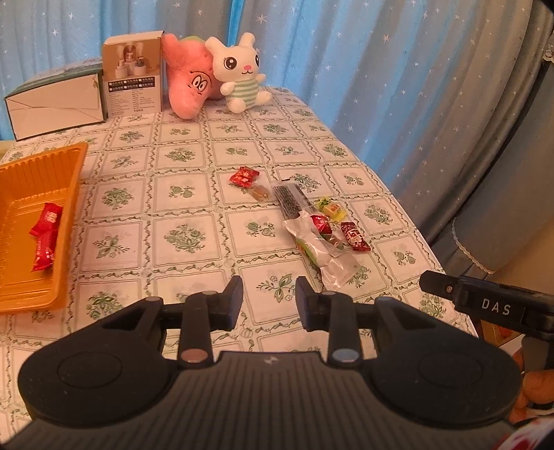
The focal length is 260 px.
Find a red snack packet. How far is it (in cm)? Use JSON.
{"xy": [355, 238], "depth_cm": 34.9}
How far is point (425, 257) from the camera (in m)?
0.364
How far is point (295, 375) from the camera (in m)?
0.054
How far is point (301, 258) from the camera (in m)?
0.330
